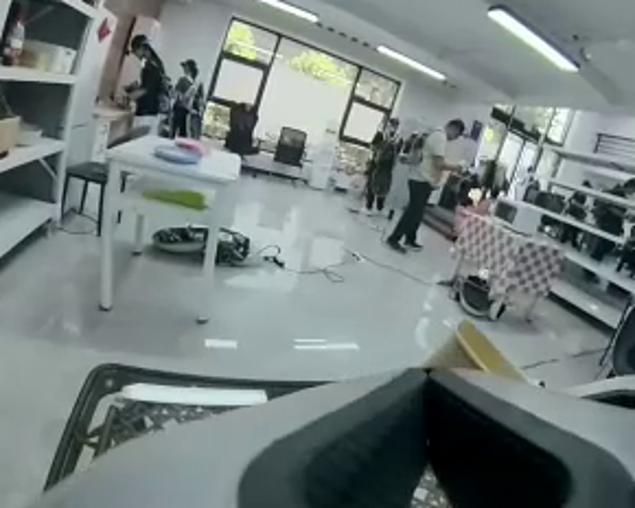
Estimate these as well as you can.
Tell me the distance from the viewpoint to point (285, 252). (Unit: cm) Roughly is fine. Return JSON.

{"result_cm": 300}

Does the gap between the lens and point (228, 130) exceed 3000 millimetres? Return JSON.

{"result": true}

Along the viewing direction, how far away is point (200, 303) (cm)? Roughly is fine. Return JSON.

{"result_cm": 183}

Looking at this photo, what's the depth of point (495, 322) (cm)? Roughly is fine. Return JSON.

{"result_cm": 248}

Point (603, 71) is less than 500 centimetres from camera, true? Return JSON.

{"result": true}

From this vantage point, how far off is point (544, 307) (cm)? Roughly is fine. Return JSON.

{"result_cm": 293}

